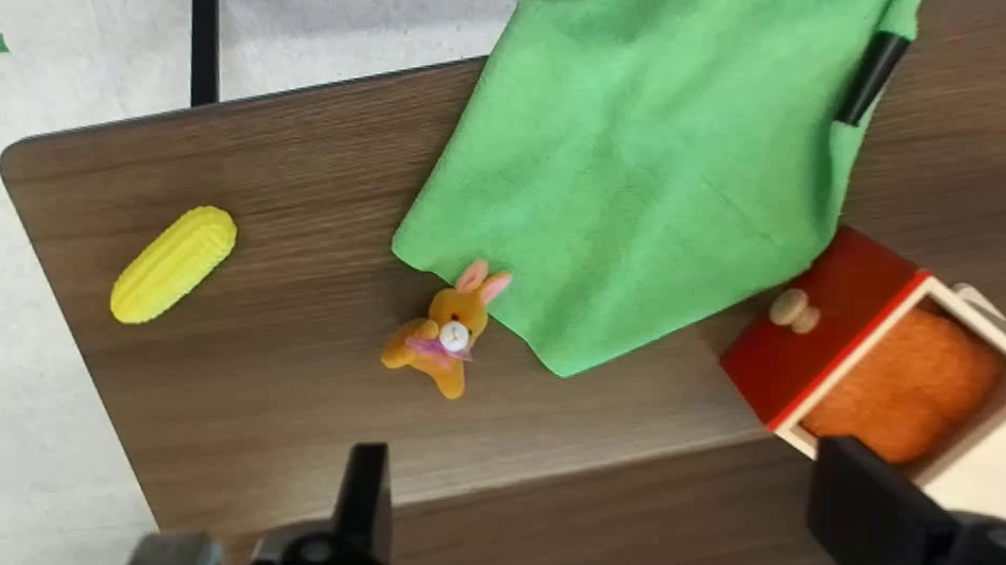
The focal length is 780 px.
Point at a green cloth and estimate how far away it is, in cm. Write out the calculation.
Location: (644, 171)
Endpoints: (489, 55), (832, 237)
Span in the image = sqrt((832 - 489)^2 + (237 - 55)^2) = 388 px
Real span: about 21.6 cm
Depth = focal length * real span / span in the image = 780 * 21.6 / 388 = 43.4 cm
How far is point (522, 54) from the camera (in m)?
0.41
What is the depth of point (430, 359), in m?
0.48
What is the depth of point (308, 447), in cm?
53.3
